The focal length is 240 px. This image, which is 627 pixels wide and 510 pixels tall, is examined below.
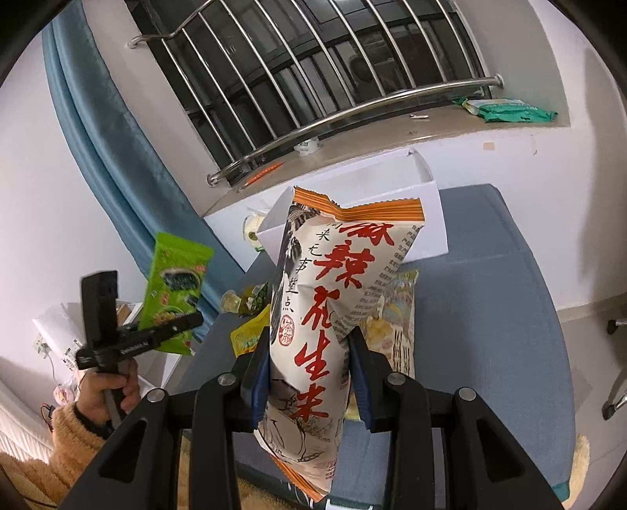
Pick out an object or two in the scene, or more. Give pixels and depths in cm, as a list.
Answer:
- white box (434, 234): 30.9 cm
- spicy peanut packet (333, 314): 9.2 cm
- long beige packet (396, 314): 23.8 cm

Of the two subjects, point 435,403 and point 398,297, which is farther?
point 398,297

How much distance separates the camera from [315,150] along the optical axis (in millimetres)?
786

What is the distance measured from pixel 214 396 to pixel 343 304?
58 millimetres

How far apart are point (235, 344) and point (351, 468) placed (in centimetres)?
23.7

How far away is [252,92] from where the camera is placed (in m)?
0.82

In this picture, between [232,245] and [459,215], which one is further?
[232,245]

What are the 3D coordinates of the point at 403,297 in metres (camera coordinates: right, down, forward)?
(0.103, 0.029, 0.250)

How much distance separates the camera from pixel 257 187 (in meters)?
0.72

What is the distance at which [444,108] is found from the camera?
0.64 m

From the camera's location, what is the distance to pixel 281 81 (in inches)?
30.96

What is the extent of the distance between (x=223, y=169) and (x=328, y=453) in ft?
3.50

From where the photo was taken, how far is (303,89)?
2.614ft

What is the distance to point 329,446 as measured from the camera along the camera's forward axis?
0.310ft

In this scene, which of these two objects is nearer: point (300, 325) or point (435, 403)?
point (435, 403)

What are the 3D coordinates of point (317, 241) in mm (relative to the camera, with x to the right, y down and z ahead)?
(4, -12, 98)

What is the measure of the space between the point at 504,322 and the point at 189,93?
133.6cm

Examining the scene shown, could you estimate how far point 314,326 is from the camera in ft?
0.30
